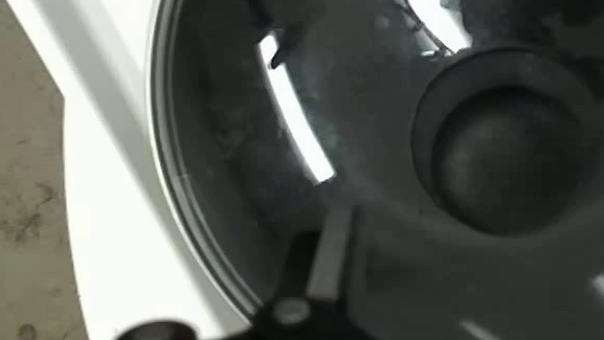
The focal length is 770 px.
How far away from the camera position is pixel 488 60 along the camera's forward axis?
0.712 ft

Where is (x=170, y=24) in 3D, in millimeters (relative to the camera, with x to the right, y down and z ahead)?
(-48, -54, 296)

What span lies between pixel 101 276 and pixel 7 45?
2.901 feet

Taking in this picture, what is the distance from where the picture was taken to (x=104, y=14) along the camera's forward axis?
406mm

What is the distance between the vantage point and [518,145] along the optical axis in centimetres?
20.5

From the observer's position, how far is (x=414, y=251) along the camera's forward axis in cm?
36.8

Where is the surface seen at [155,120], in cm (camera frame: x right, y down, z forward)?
(-5.6, -1.9, 31.1)

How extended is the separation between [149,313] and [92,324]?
40mm

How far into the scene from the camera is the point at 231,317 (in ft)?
1.495

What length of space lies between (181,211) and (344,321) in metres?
0.218

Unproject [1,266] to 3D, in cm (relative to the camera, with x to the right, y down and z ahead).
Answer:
(-49.5, 16.1, 140.0)

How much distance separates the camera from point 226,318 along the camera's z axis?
0.456 metres

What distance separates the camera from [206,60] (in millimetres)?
318

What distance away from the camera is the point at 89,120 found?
422 mm

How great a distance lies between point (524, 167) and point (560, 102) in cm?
2.2

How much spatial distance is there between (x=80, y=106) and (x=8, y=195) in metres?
0.999

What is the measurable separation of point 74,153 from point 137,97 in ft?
0.176

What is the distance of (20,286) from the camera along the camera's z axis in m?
1.406
